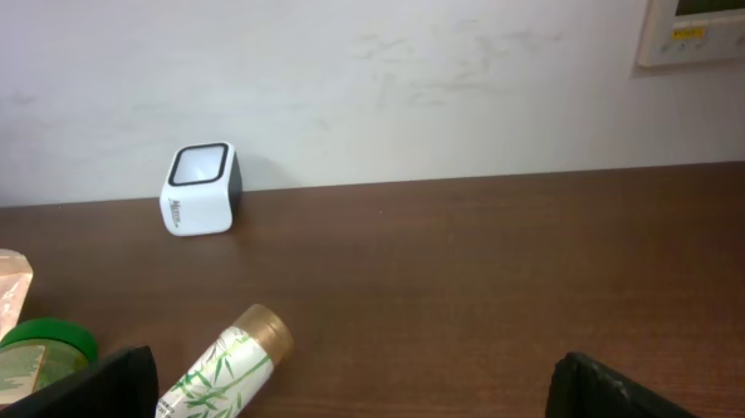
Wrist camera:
Work out how far left or right the jar at pixel 45,349 is from the claw. [meters]
left by 0.209
Is the jar at pixel 45,349 still farther away than 0.1 m along the line the tool tip is pointing?
Yes
